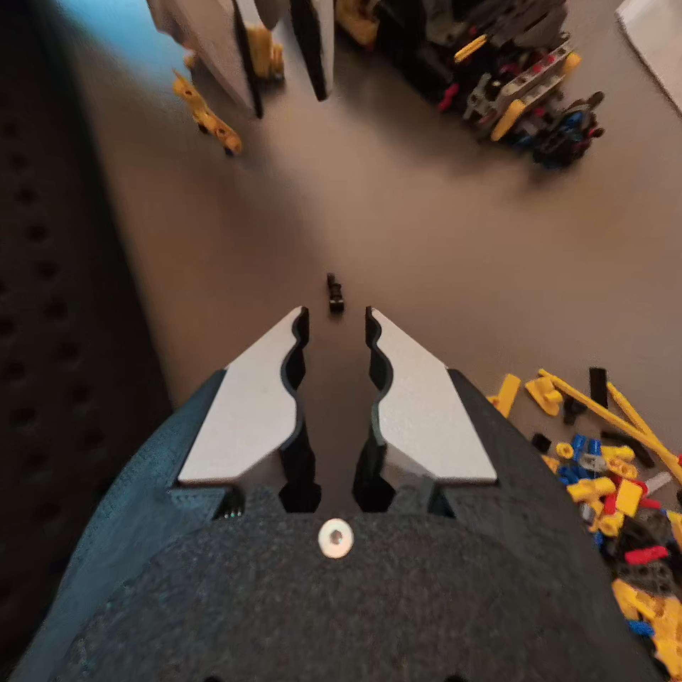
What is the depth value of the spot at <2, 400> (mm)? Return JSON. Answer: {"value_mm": 128}
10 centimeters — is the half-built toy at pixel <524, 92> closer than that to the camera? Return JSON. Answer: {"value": false}
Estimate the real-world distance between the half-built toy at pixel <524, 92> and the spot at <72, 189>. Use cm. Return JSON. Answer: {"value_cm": 27.6}
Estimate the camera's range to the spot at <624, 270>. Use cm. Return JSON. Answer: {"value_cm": 19.4}
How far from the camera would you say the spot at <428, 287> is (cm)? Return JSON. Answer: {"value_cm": 18.0}
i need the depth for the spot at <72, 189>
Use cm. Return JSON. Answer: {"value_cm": 15.5}
